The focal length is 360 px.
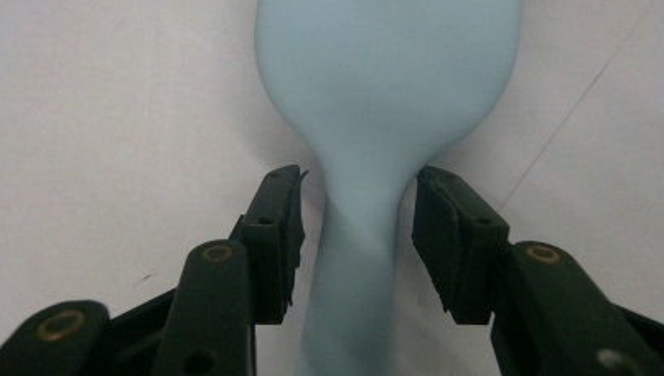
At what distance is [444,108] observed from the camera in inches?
3.39

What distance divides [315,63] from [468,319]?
0.068 meters

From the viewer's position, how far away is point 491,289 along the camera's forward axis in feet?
0.247

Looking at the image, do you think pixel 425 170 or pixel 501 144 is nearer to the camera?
pixel 425 170

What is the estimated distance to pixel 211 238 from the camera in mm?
123

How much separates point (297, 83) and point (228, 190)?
2.12 inches

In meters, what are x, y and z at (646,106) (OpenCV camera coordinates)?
(0.105, -0.027, 0.119)

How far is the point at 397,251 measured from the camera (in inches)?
4.64

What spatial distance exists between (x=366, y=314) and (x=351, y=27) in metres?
0.071

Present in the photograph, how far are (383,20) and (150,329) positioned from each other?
81 mm

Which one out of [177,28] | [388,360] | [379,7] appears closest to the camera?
[379,7]

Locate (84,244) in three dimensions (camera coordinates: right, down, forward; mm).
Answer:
(-88, 20, 126)

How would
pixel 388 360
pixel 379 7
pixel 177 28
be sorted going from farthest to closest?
pixel 177 28 > pixel 388 360 > pixel 379 7

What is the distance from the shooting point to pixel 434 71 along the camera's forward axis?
0.276 feet

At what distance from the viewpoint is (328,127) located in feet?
0.290

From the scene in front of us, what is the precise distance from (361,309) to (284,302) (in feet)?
0.079

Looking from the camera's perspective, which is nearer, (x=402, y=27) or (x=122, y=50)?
(x=402, y=27)

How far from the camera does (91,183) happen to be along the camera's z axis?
128 mm

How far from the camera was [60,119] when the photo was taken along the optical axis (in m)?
0.132

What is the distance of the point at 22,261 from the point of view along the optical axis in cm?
12.6

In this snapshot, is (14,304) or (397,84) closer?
(397,84)

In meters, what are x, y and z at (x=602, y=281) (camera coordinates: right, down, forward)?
(0.086, 0.030, 0.113)

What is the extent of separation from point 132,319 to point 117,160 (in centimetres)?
8.5
